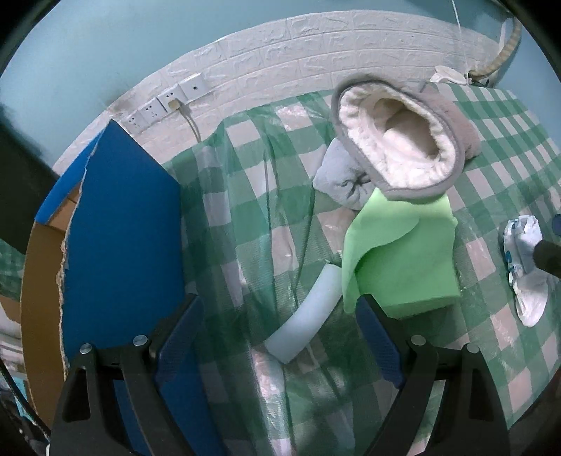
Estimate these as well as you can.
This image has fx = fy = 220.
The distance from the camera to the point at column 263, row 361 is 119mm.
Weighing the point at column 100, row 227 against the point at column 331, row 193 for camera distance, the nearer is the point at column 100, row 227.
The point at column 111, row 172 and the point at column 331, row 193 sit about 159mm from each other.
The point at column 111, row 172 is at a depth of 114mm.
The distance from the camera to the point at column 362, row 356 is 119mm.
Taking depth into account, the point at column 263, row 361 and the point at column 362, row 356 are 64mm apart.
